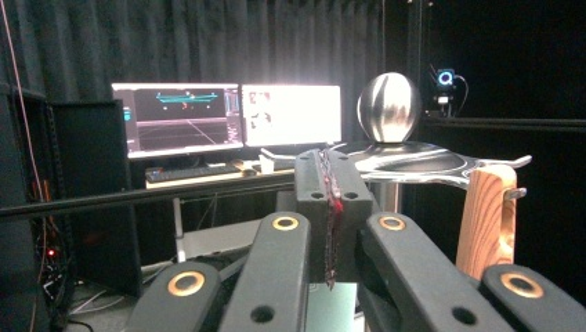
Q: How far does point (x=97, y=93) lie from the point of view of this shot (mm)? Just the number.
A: 1681
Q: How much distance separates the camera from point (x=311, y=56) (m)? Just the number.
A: 2.209
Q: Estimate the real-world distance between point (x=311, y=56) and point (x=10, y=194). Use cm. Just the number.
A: 186.0
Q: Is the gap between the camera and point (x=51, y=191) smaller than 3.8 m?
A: yes
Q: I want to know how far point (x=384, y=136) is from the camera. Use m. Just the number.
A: 0.156
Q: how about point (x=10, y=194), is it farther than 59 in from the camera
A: no
